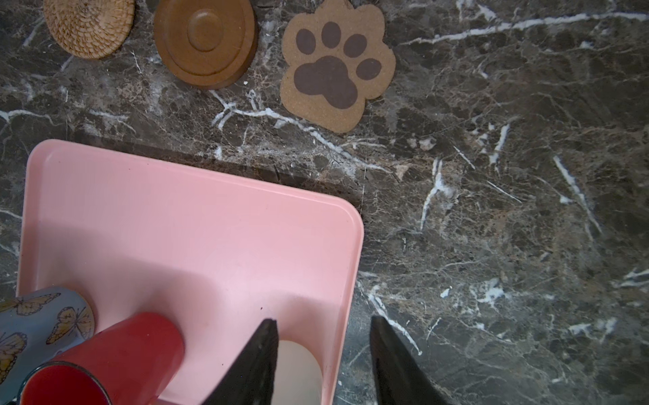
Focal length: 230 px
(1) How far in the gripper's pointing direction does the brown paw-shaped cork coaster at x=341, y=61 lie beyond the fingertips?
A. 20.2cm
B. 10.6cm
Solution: A
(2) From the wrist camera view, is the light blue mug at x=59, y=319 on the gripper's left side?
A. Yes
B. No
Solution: A
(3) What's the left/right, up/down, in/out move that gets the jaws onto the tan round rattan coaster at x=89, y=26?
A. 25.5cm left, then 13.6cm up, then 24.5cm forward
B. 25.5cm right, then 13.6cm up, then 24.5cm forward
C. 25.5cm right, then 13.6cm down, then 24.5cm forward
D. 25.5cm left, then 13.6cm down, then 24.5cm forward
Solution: A
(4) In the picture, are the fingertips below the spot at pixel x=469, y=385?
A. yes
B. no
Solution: B
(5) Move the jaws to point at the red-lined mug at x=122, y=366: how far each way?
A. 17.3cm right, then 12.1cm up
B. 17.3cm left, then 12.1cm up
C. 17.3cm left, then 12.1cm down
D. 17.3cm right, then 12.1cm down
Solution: C
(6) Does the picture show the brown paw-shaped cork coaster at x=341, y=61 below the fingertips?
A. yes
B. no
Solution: B
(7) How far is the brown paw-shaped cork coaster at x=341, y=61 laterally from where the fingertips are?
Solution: 2.0cm right
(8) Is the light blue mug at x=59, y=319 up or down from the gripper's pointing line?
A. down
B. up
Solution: A
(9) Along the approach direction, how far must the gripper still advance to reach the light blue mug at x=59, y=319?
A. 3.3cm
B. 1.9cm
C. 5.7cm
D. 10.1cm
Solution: D
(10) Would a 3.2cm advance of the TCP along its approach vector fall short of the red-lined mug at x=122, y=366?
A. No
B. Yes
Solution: B
